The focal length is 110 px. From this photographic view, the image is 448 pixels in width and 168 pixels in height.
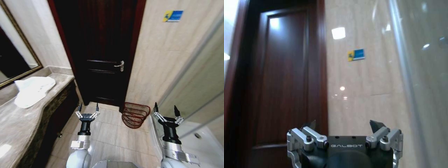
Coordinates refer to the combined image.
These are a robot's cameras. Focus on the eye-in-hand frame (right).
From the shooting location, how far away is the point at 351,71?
0.787 metres

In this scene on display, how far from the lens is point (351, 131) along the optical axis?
68.7 centimetres

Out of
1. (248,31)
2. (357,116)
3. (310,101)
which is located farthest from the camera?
(248,31)

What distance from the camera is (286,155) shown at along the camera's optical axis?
0.781m

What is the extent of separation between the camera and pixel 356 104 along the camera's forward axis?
72.6cm

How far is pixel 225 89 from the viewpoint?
32.24 inches

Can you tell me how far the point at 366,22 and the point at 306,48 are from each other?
51.1cm

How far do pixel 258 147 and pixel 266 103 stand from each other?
24.5cm

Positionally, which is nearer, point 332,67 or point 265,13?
point 332,67

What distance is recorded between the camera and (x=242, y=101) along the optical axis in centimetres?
90.2

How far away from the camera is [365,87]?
74.7 centimetres

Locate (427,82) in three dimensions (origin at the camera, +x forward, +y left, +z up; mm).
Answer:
(645, -513, 14)

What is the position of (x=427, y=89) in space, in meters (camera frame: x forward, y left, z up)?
(0.635, -0.503, -0.016)

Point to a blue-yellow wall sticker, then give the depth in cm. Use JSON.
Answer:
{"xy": [355, 54], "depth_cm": 81.6}

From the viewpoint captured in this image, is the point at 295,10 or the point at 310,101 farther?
the point at 295,10

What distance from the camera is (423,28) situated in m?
0.729

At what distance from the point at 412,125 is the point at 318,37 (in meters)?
0.764

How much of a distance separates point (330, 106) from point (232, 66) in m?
0.797
